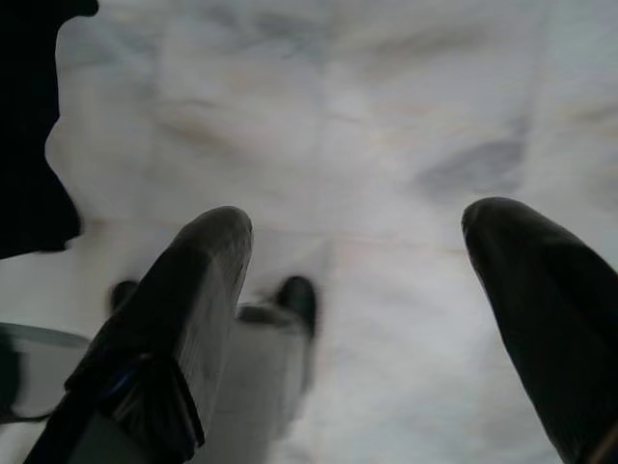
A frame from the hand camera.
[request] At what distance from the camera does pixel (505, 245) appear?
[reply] 8.2 centimeters.
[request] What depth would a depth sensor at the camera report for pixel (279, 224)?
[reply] 62.0 centimeters.
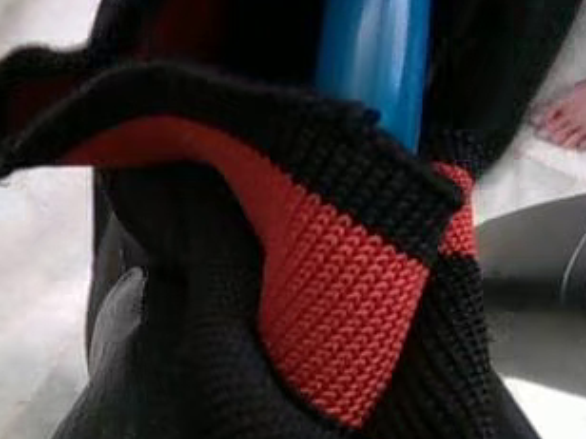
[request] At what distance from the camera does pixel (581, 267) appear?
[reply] 33.0 centimeters.
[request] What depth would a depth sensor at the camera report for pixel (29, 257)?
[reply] 81.6 centimeters.
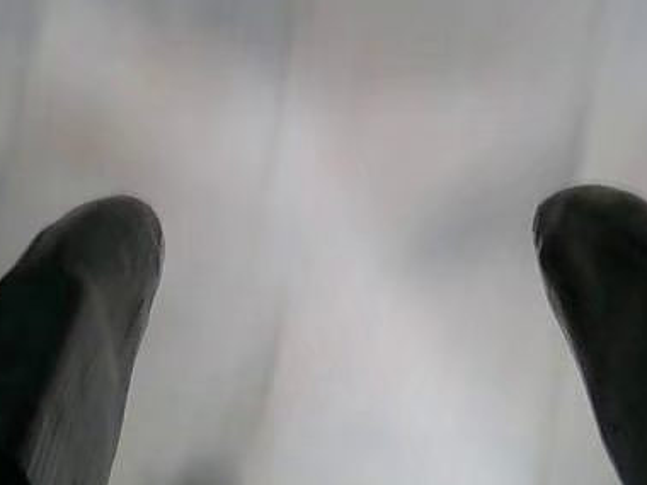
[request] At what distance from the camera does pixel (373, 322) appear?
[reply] 65.2 centimeters.
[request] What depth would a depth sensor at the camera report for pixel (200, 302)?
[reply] 64.0 centimeters.
